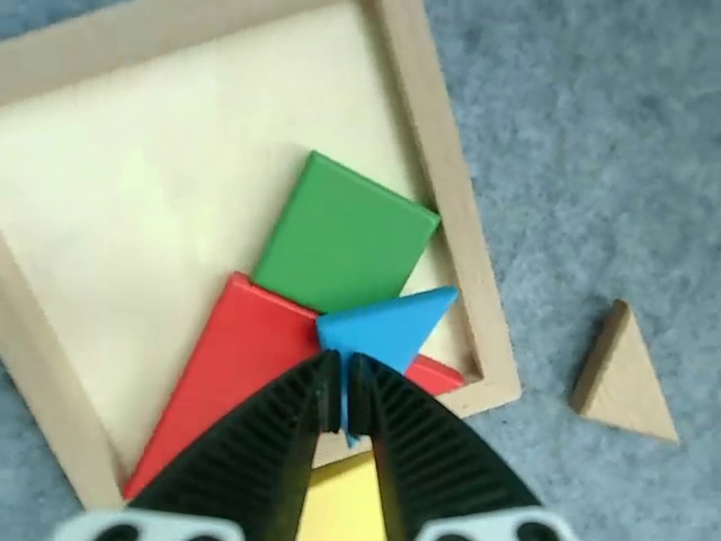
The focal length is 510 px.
**How much further from the lens than the blue triangle near [388, 328] is the surface at [660, 301] in mm? Digits only.**
27

**How much further from the lens than the surface at [323, 173] is the surface at [661, 303] in mm? Digits only.**
31

**Measure the surface at [90, 448] to the surface at [660, 301], straight line. Report lengths in mm. Digits only.**
161

**Find the depth of the surface at [455, 139]. Report lengths in mm. Digits only.**
122

**What's the camera's distance to the red triangle near [225, 372] in mm? Digits only.**
127

**What's the camera depth reading for the surface at [463, 29] in mm? Digits only.**
124

**What's the distance from my viewpoint to the surface at [582, 210] in mm? Digits only.**
138

**Determine whether the surface at [90, 448] is located at a distance greater than 60 mm from the camera.**
yep

